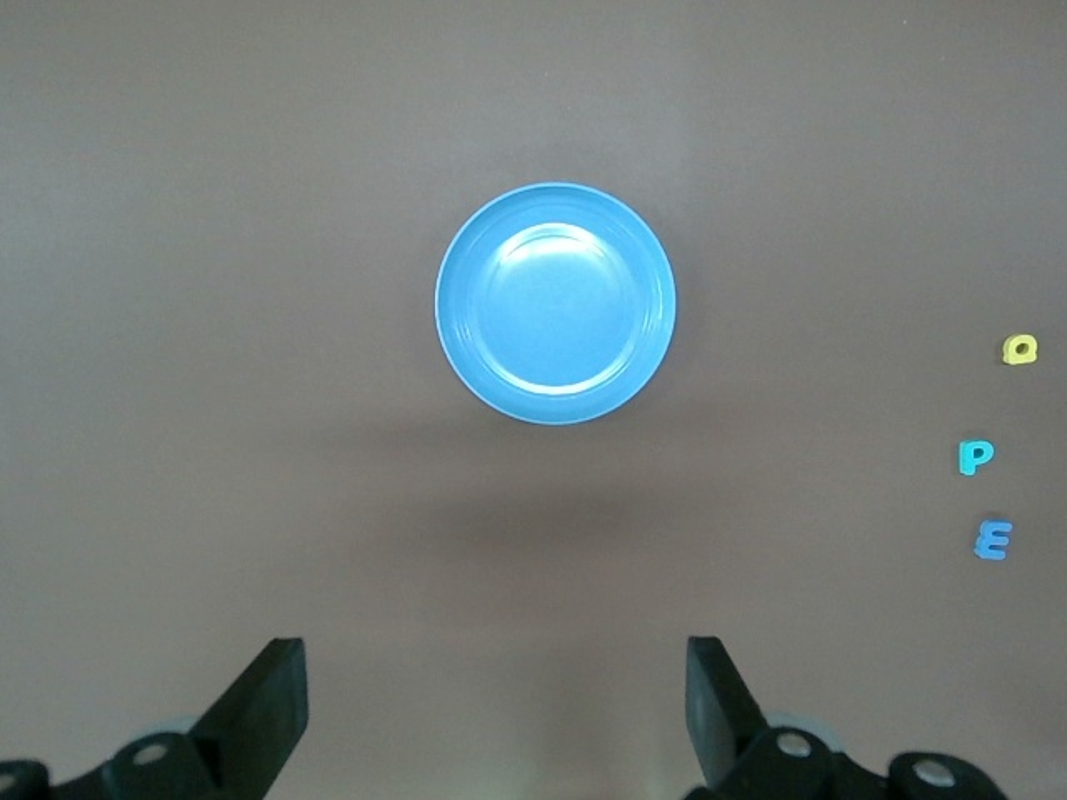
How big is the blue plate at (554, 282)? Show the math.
Actual size ≈ 19.6 cm
Edges: (555, 184), (555, 424)
Size in the image = 424 − 184 = 240 px
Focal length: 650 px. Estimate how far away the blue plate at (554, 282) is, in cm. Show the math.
Depth = focal length × actual size ÷ size in the image = 650 × 19.6 ÷ 240 = 53.1 cm
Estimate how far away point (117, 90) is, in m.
0.519
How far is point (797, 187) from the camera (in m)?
0.530
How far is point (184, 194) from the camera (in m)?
0.535
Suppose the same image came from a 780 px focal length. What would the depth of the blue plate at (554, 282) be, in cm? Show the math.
Depth = focal length × actual size ÷ size in the image = 780 × 19.6 ÷ 240 = 63.7 cm
